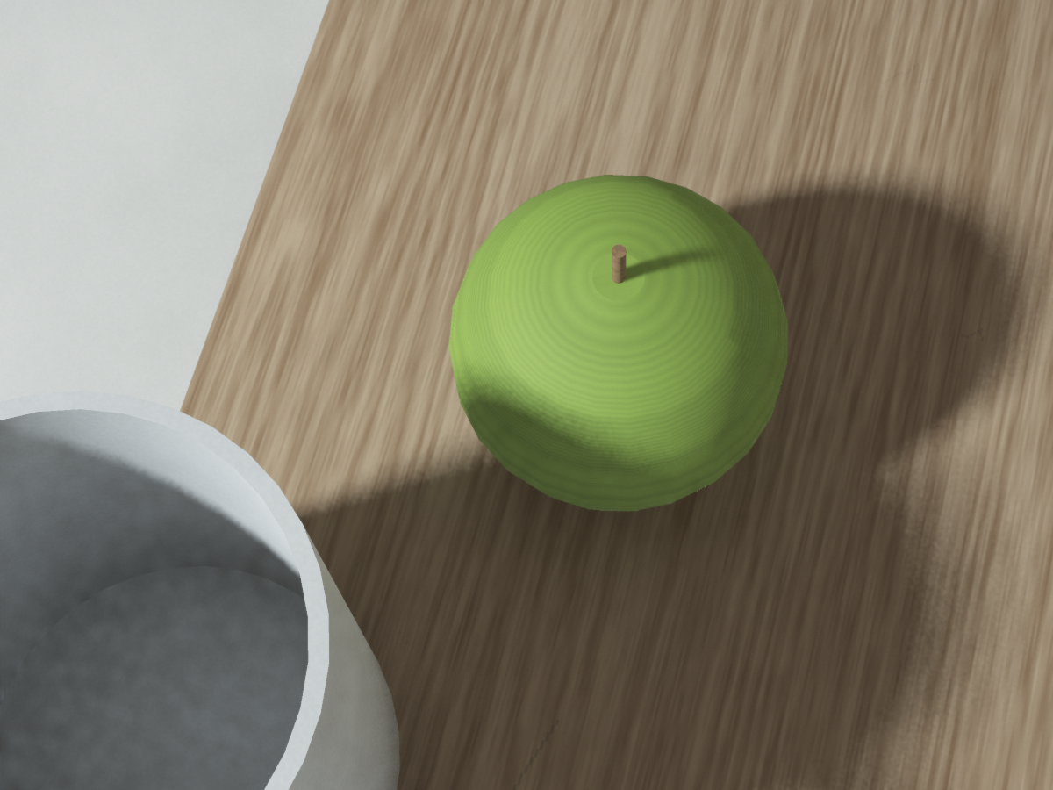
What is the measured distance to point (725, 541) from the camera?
1.146 feet

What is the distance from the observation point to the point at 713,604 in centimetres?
34.5

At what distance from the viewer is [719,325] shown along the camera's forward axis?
308 millimetres

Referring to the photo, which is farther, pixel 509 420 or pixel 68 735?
pixel 68 735

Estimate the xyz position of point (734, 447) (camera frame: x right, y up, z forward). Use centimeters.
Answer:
(3.8, -0.9, 32.0)

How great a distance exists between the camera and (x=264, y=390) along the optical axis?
366mm

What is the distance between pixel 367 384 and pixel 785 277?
3.55 inches

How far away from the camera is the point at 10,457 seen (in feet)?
0.920

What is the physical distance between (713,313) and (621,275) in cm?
1.8

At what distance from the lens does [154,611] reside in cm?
34.5

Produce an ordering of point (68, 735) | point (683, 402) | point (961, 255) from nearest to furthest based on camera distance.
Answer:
point (683, 402) < point (68, 735) < point (961, 255)

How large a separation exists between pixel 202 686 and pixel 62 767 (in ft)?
0.098

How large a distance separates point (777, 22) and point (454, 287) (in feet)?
0.312

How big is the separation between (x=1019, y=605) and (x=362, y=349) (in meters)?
0.142

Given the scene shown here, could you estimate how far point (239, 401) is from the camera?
36.5 centimetres

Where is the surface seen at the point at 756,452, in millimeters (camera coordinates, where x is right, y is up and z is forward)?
(47, -12, 356)

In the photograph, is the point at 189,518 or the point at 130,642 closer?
the point at 189,518

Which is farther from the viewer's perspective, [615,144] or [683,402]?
[615,144]

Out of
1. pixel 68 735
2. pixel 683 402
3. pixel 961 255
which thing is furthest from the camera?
pixel 961 255

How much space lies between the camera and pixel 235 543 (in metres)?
0.326

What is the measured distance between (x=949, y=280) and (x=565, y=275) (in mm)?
101

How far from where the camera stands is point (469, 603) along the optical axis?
0.347 m

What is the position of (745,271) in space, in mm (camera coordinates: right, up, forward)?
(39, 22, 315)
